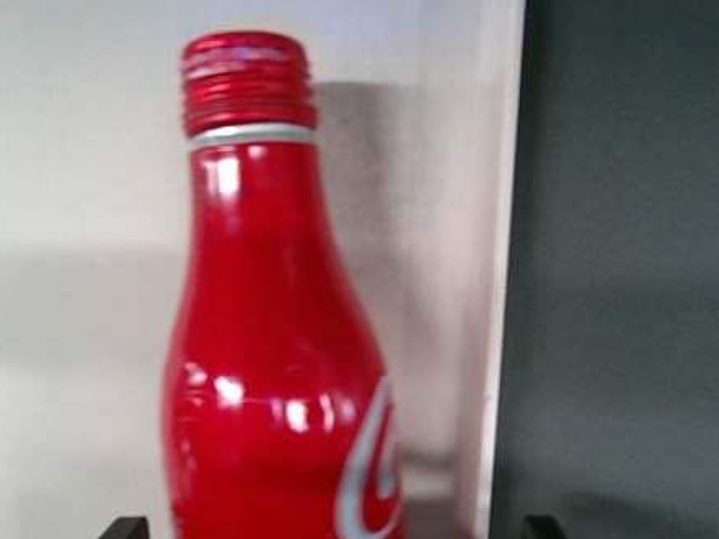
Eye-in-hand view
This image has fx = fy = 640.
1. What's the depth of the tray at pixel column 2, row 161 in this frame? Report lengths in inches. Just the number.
7.4
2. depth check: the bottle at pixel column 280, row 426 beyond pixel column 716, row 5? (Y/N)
N
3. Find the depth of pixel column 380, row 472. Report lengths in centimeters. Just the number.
13.2
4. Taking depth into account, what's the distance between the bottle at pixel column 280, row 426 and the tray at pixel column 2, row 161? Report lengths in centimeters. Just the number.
12.7
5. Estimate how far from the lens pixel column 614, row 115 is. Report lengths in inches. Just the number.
6.4
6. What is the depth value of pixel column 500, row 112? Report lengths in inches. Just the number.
6.5
